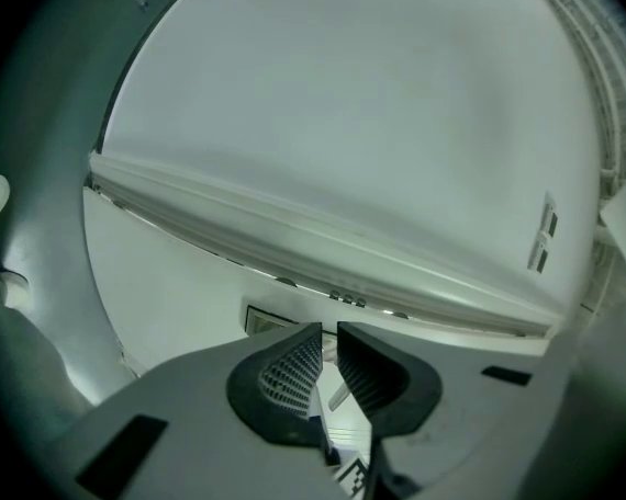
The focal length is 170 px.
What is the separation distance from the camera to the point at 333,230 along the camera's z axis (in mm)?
262

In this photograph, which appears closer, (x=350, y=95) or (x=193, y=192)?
(x=350, y=95)

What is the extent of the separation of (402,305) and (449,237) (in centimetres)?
15.8

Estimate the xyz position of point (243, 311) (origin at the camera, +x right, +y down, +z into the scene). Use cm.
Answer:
(-13.0, 11.5, 29.0)

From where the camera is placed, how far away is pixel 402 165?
235 mm

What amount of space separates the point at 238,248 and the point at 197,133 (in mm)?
250

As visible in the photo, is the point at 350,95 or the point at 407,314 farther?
the point at 407,314

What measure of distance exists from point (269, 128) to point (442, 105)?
1.065ft

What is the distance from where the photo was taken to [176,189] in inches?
10.49

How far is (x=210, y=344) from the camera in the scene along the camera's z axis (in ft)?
1.045

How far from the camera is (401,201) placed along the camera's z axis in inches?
9.83

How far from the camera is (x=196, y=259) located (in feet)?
0.910

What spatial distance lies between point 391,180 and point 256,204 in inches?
9.03

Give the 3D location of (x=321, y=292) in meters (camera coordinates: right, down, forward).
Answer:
(0.013, 0.070, 0.268)

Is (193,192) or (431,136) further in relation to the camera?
(193,192)

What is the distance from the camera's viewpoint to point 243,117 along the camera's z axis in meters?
0.238

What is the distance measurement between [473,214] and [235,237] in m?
0.453

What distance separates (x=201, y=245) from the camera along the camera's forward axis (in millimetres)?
273

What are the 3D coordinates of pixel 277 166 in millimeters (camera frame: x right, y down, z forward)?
(-61, -140, 256)

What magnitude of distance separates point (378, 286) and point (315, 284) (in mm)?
110

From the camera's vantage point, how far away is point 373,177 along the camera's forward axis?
24.5 cm
